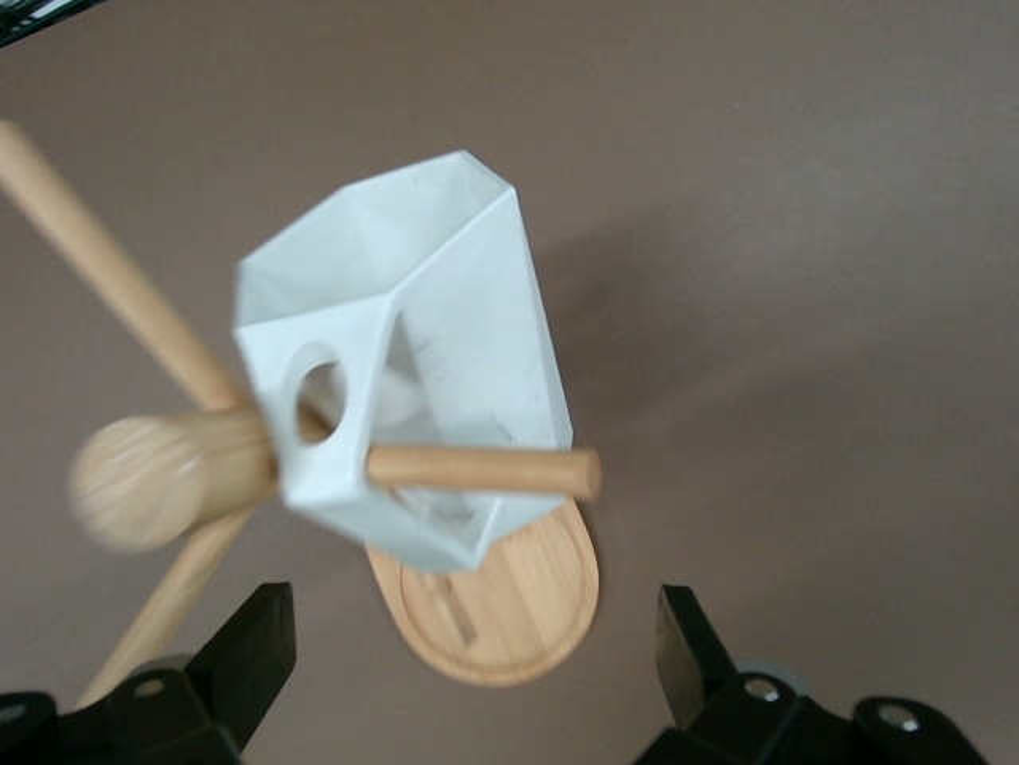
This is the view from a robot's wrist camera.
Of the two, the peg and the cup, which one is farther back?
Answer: cup
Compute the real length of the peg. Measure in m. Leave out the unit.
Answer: 0.052
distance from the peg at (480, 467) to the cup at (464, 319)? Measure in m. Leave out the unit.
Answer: 0.044
